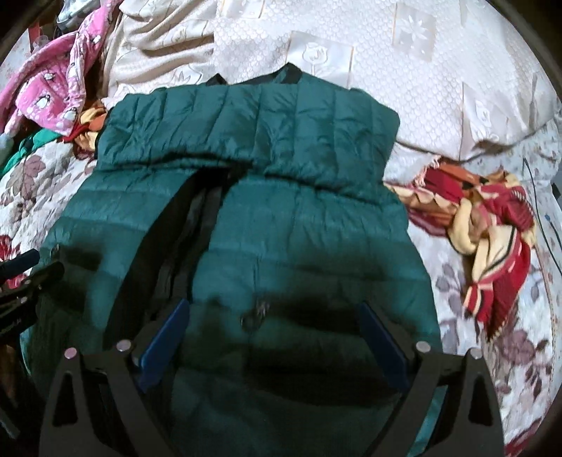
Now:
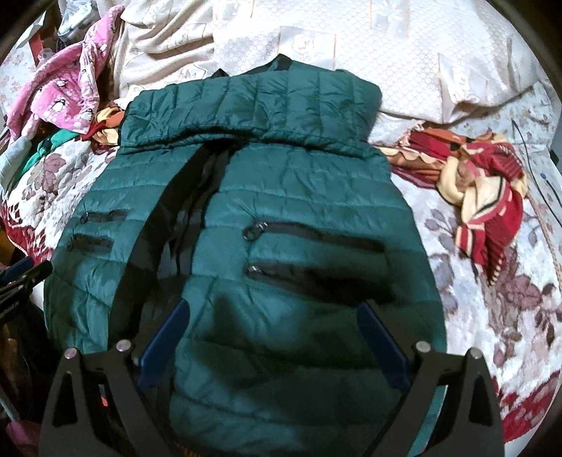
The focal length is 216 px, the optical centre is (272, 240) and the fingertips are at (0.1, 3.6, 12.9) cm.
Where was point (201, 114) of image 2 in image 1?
[191, 134]
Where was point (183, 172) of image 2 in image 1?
[165, 216]
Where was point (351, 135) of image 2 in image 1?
[368, 176]
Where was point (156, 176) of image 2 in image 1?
[133, 213]
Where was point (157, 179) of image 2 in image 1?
[134, 217]
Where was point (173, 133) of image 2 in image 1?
[156, 155]
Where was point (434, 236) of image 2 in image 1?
[444, 298]
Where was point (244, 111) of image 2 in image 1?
[244, 134]
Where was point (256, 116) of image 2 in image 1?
[258, 142]
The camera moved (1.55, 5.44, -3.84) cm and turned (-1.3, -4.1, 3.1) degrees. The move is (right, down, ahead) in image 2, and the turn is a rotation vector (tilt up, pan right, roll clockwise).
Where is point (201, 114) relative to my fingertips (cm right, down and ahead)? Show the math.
Match in image 1: (191, 134)
Lens distortion: too large to triangulate
Estimated depth ~ 24.7 cm
Right of the camera ~ -9.6 cm
Down from the camera ~ -17.1 cm
From the fingertips = (right, down, depth) - fingertips = (-9.6, -17.1, 24.7) - (0.1, 3.6, 12.9) = (-9.7, -20.7, 11.8) cm
Between the fingers? no
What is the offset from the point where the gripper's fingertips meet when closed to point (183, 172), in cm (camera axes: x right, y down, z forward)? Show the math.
Match in image 1: (165, 216)
Lens distortion: too large to triangulate
Estimated depth ~ 21.7 cm
Right of the camera ~ -9.8 cm
Down from the camera ~ -7.5 cm
From the fingertips = (right, down, depth) - fingertips = (-9.8, -7.5, 21.7) - (0.1, 3.6, 12.9) = (-9.9, -11.1, 8.8) cm
Between the fingers? no
